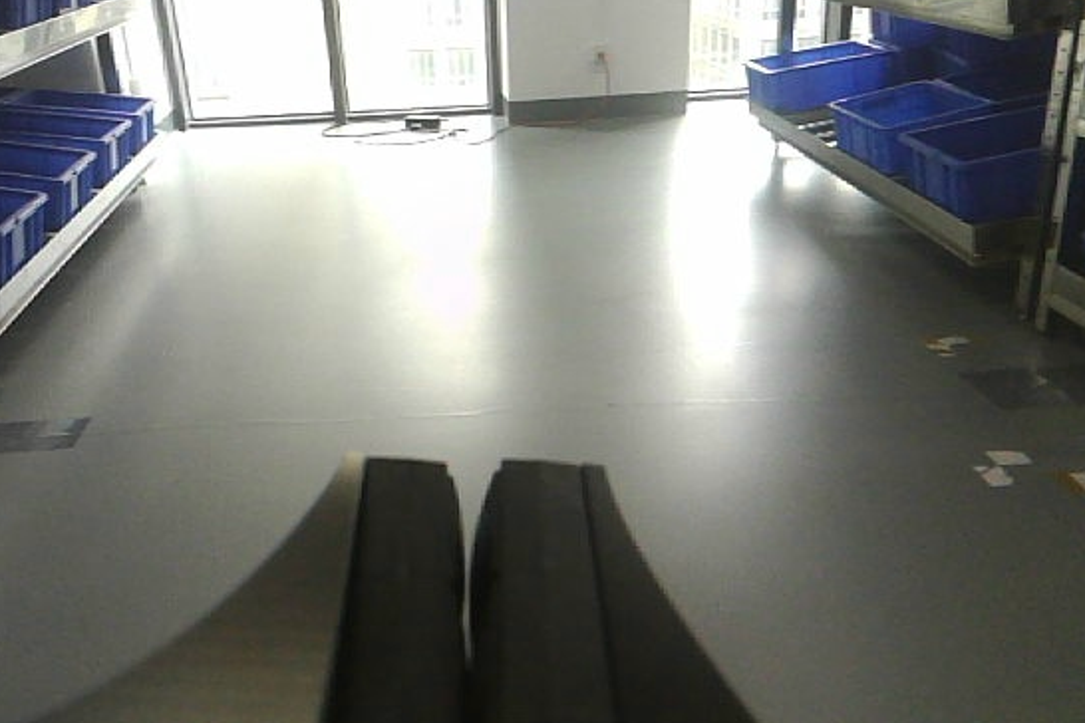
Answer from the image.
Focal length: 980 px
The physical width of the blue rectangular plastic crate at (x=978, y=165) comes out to 0.36 meters.
